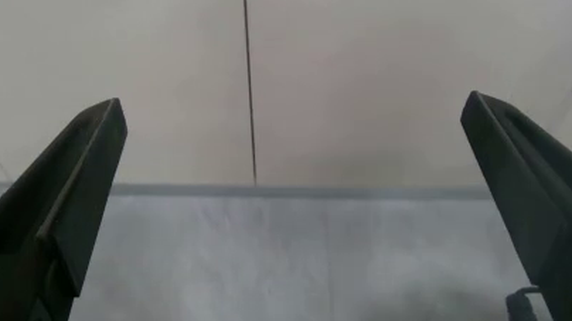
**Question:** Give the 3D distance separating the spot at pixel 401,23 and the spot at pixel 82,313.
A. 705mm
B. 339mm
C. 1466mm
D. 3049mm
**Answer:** A. 705mm

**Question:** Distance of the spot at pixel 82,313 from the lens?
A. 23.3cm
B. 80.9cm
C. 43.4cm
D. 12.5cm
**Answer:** B. 80.9cm

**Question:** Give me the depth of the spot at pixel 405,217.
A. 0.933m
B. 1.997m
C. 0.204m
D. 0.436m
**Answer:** A. 0.933m

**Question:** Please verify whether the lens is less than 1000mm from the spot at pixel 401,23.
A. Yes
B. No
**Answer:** A. Yes

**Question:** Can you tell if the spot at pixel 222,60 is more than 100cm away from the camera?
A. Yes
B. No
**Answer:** B. No

